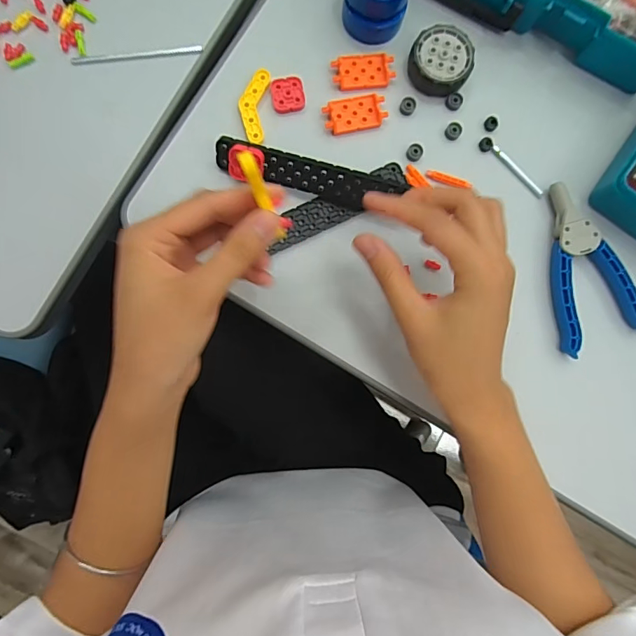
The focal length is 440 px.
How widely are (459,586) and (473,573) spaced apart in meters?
0.02

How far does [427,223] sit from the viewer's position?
24.9 cm

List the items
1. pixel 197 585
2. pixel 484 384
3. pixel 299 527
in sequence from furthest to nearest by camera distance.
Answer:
pixel 299 527, pixel 484 384, pixel 197 585

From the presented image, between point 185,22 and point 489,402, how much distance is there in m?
0.37

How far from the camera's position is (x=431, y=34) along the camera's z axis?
1.114ft

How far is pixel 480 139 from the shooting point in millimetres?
351

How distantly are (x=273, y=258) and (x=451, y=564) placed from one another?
0.752ft

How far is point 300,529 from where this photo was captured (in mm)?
286

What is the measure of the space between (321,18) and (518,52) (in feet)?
0.54

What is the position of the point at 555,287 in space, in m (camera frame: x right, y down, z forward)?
(0.184, -0.024, 0.340)

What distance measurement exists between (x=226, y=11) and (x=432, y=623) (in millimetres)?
430

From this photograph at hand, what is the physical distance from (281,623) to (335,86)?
1.169ft

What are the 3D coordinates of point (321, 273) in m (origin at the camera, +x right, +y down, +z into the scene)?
(0.002, -0.034, 0.337)

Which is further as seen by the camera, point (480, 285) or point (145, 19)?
point (145, 19)

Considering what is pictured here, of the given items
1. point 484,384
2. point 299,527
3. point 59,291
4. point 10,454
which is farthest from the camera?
point 10,454

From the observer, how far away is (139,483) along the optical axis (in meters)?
0.27

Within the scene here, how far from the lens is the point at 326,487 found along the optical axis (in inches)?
14.01

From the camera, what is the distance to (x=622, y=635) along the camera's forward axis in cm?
27.7

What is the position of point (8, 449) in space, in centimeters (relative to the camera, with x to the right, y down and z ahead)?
(-38.2, 16.2, 54.0)

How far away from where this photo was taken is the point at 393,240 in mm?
340

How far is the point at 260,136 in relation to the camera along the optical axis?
339 millimetres

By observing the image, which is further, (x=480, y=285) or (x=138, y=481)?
(x=138, y=481)

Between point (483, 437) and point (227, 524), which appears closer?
point (483, 437)
